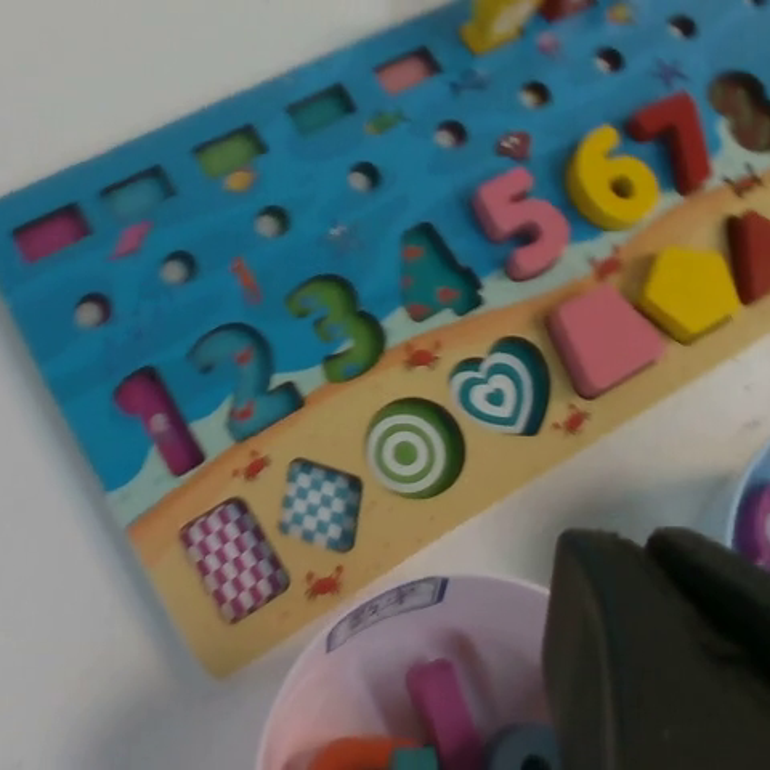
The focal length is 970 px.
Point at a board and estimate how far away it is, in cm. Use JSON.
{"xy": [328, 312], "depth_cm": 33.8}
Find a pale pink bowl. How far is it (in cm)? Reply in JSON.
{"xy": [342, 690], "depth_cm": 29.5}
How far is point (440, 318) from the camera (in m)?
0.34
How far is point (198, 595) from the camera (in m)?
0.30
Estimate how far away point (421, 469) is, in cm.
32.2
